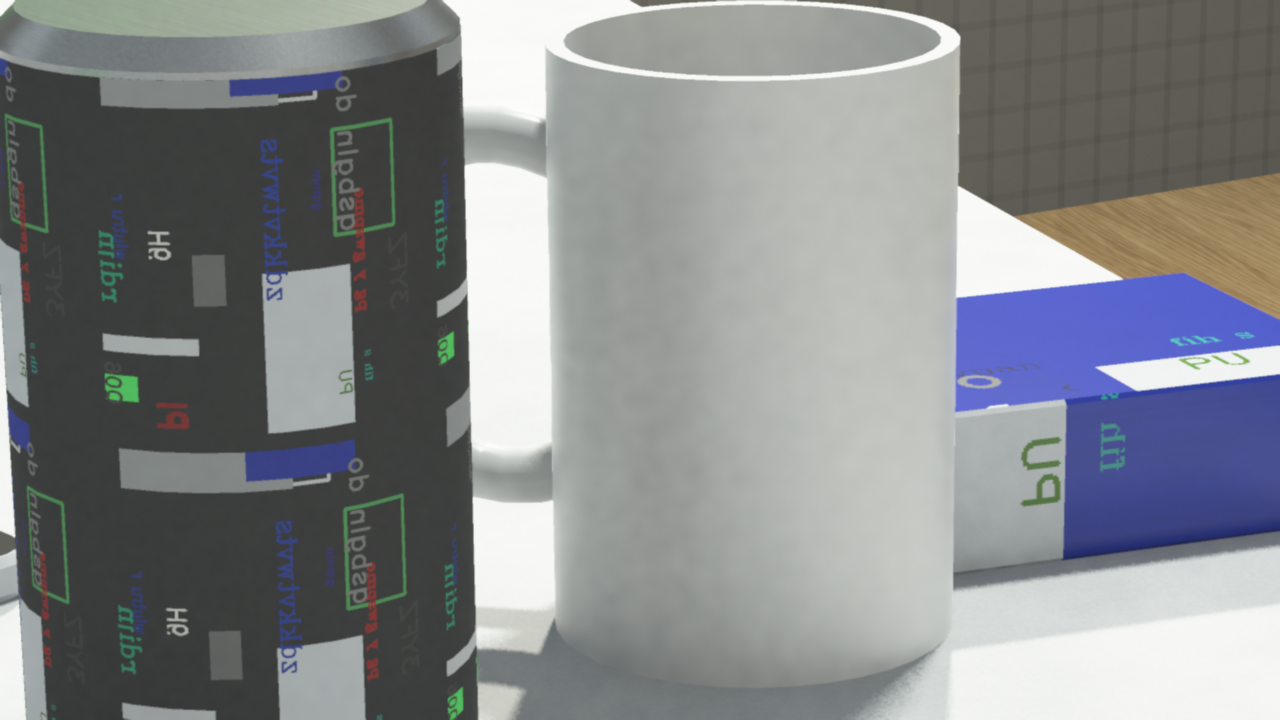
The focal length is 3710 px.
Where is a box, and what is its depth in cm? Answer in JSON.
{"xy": [1112, 421], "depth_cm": 65.0}
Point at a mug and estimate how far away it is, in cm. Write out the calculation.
Position in the image: (744, 337)
Endpoints: (550, 344), (955, 344)
Span in pixels = 955 − 550 = 405 px
Real span ≈ 6.6 cm
Distance from the camera = focal length × real span / span in pixels = 3710 × 6.6 / 405 = 60.5 cm
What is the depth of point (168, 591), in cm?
50.6
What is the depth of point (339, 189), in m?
0.49
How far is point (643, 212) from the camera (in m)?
0.58
